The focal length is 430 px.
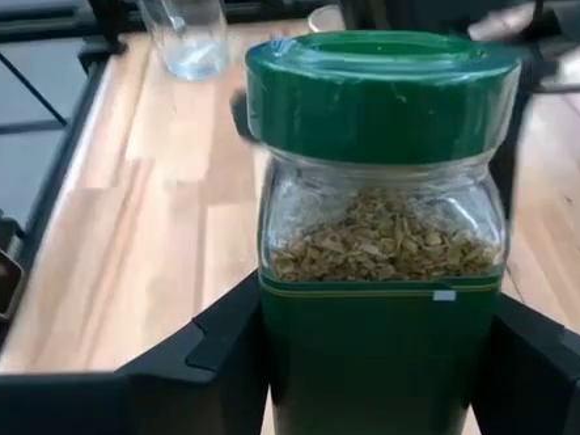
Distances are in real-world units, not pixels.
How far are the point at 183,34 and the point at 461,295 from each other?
19.81 inches

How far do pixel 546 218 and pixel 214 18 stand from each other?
16.21 inches

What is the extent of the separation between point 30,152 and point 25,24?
4.146 feet

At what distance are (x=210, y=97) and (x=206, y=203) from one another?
0.555 ft

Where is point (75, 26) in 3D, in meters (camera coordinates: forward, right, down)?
(0.611, -0.296, -0.264)

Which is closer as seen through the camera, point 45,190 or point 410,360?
point 410,360

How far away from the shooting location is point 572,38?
173mm

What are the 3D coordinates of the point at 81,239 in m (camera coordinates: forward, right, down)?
(0.381, -0.179, 0.019)

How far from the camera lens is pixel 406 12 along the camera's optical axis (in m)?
0.151

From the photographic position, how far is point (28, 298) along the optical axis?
1.138 feet

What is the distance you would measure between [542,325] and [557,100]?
1.598ft

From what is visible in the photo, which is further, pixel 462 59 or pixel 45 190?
pixel 45 190

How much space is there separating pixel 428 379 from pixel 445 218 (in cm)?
3.0

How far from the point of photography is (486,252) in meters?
0.065

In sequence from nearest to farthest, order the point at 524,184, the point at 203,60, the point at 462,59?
the point at 462,59 → the point at 524,184 → the point at 203,60

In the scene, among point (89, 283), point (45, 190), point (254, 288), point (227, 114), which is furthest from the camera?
point (227, 114)

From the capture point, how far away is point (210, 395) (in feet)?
0.185

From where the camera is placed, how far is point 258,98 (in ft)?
0.207

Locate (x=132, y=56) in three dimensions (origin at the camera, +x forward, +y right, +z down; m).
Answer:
(0.577, -0.206, -0.212)

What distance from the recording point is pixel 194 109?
0.492 meters

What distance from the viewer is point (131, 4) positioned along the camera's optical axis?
2.001 ft

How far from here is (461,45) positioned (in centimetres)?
7.1

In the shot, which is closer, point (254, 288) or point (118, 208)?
point (254, 288)
